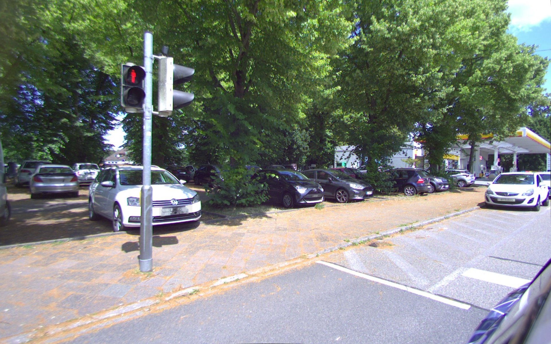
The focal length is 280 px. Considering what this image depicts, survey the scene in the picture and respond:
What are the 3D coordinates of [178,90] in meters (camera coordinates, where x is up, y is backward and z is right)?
(1.09, -4.15, -1.37)

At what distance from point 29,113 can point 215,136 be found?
76.1 ft

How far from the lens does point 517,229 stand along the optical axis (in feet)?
23.9

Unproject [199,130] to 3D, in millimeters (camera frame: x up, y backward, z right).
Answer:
(1008, -7760, -1960)

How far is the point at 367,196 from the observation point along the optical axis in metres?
12.0

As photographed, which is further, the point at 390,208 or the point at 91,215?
the point at 390,208

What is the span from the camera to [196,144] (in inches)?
356

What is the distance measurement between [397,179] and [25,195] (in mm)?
18066

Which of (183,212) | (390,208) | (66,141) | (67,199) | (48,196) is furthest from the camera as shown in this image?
(66,141)

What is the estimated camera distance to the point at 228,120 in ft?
28.3

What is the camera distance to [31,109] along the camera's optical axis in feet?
81.0

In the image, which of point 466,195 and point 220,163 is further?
point 466,195

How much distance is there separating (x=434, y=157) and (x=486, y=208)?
33.2ft

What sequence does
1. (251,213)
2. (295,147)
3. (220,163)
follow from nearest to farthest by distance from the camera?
1. (251,213)
2. (220,163)
3. (295,147)

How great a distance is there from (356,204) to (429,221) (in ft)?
8.95

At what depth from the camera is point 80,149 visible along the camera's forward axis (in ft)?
110

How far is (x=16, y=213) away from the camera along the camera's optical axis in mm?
8891

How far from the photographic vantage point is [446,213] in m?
9.66

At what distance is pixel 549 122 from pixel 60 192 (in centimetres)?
9188

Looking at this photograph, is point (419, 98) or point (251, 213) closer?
point (251, 213)

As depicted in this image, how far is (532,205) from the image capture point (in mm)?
10842

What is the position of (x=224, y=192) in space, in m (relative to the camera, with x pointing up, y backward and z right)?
(-0.66, -8.19, -1.36)

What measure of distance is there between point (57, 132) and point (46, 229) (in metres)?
22.2
